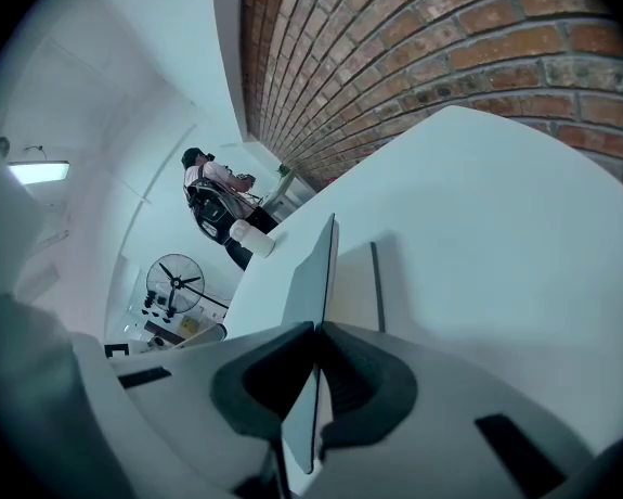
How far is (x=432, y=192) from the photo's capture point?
0.561 ft

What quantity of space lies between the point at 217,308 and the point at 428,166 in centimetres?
317.8

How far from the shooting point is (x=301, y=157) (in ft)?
4.395

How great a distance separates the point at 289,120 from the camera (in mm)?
882

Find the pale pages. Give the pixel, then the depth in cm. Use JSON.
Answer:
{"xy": [353, 290], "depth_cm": 18.6}

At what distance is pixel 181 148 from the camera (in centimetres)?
164.2

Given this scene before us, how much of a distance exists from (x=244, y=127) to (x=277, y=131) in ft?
1.828

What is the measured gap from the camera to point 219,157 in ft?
6.058

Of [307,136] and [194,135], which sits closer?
[307,136]

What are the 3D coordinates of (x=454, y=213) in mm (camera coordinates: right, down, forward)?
(151, -38, 136)

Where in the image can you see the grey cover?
(318,279)

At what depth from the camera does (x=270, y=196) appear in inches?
56.58

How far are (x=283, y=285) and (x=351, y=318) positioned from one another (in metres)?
0.188

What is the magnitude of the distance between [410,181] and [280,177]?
2.170 metres

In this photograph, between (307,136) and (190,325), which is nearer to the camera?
(307,136)

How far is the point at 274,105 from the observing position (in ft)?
2.675

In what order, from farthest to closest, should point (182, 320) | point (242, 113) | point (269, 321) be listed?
point (182, 320) > point (242, 113) > point (269, 321)

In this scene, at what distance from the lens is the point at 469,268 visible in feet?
0.337

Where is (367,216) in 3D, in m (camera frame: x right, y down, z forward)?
(0.089, -0.052, 0.246)
